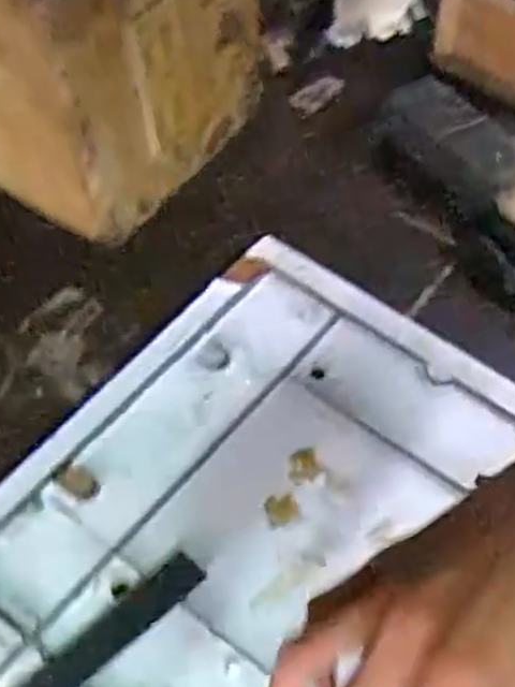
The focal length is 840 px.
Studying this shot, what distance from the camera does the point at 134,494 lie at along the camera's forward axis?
512mm

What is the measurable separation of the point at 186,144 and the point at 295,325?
0.192 m

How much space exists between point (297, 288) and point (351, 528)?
186mm

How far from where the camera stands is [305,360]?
56.5 cm

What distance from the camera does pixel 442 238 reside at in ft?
2.065

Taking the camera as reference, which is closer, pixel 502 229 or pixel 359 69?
pixel 502 229

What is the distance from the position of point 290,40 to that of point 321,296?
0.825 ft

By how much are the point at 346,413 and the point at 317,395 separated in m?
0.023

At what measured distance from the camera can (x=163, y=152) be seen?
410mm

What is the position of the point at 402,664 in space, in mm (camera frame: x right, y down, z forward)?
(49, 108, 270)

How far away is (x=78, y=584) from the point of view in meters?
0.482

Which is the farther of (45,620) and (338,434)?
(338,434)

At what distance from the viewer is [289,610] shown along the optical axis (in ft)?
1.525

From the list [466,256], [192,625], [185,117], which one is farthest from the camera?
[466,256]

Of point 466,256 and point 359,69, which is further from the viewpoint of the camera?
point 359,69

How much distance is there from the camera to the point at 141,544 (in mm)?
492

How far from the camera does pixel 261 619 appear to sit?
46.3 cm

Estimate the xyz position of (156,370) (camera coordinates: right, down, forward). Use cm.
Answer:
(-6.7, 1.9, 56.0)

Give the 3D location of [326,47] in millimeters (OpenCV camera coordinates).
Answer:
(60, -247, 730)

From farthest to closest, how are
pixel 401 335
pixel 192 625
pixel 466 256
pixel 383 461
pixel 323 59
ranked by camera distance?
pixel 323 59 → pixel 466 256 → pixel 401 335 → pixel 383 461 → pixel 192 625

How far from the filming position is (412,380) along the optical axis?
0.544 metres

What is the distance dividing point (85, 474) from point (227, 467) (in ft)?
0.288

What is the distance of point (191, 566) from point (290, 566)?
0.057 m
